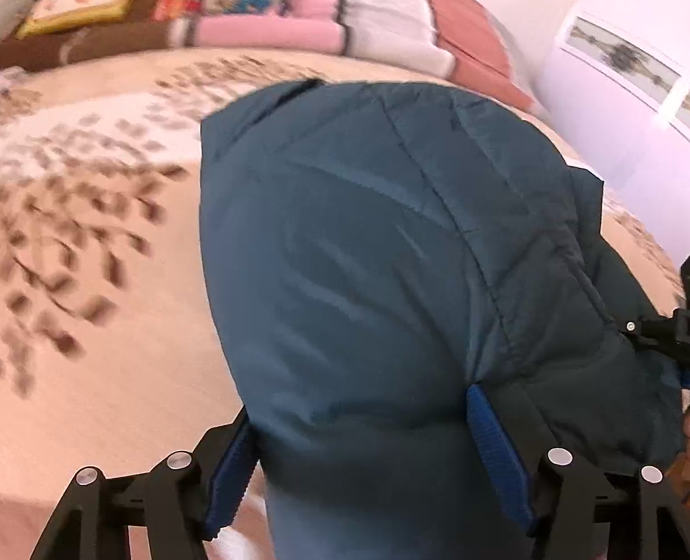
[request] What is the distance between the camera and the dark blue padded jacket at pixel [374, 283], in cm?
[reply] Maybe 11.3 cm.
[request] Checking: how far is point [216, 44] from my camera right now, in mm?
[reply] Looks like 638 mm.
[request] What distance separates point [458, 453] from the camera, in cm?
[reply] 9.5 cm from the camera.
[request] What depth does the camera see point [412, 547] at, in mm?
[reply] The depth is 78 mm.
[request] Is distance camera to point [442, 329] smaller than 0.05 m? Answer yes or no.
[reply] no
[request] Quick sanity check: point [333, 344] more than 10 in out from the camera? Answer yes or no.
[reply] no
